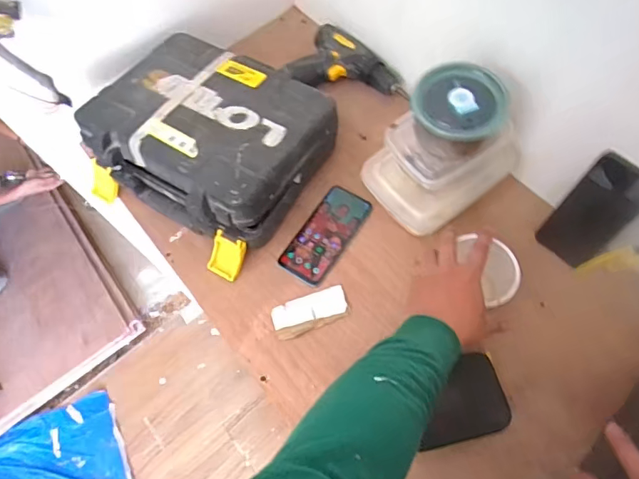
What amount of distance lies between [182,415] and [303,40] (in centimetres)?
110.7

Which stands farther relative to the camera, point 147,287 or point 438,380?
point 147,287

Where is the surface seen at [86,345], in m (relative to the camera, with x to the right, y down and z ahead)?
(-0.713, 0.324, 1.422)

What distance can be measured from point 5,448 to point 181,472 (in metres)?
0.54

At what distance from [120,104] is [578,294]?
0.71 m

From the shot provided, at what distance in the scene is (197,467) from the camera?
1337mm

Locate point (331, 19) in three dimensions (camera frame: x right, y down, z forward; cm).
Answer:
(2.2, -41.1, 86.4)

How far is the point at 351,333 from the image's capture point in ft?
2.12

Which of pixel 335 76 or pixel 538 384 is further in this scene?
pixel 335 76

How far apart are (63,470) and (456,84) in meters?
1.49

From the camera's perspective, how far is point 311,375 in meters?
0.63

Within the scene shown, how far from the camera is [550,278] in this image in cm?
64.3

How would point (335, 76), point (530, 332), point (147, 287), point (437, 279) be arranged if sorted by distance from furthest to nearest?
point (147, 287), point (335, 76), point (530, 332), point (437, 279)

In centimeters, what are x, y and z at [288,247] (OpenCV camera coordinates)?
(-4.7, 1.2, 70.5)

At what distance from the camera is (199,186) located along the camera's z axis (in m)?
0.61

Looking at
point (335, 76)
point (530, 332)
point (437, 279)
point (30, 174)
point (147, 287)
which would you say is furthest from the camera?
point (147, 287)

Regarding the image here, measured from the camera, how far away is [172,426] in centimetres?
137.7

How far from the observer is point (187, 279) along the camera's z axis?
2.231 feet

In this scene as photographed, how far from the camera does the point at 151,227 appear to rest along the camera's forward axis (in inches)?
29.17

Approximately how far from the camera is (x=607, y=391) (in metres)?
0.60

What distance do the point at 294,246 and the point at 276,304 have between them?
0.306 ft

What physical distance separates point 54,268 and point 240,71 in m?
1.15

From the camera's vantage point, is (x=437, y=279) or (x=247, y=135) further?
(x=247, y=135)
